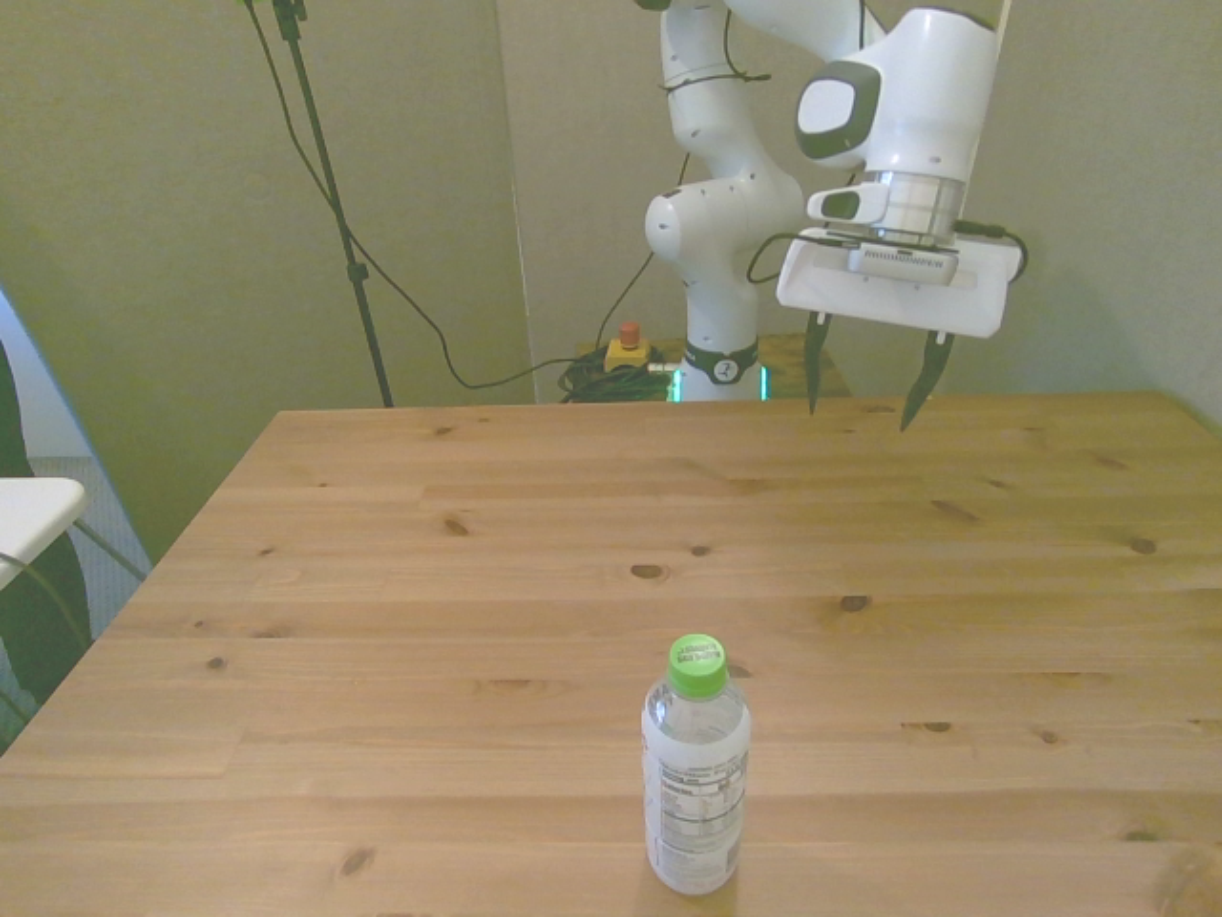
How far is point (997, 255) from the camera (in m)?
0.64
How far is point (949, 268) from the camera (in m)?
0.65
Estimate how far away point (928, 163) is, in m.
0.61
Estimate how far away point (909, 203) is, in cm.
62.0
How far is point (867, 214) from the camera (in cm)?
63.7
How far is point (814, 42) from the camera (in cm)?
81.8
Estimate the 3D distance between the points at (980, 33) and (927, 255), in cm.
17.1
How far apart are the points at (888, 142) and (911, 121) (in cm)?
2.4
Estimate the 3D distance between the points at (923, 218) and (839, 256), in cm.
7.6
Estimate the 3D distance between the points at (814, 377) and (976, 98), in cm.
25.9
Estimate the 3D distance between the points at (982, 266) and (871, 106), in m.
0.17
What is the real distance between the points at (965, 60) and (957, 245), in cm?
14.3
